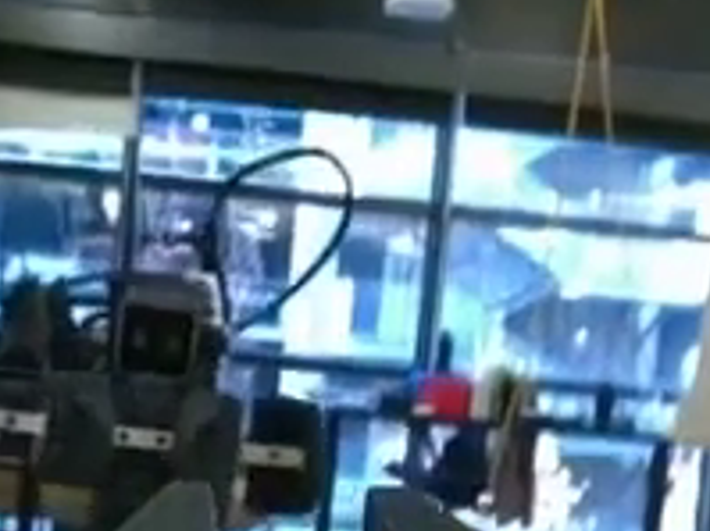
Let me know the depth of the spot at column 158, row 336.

About 668 millimeters.

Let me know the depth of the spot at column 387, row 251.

About 4825 millimeters.

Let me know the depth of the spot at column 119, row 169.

About 4741 millimeters.

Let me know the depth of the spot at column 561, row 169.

About 4959 millimeters.

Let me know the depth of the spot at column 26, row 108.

About 4683 millimeters.

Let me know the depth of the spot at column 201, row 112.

About 4790 millimeters.

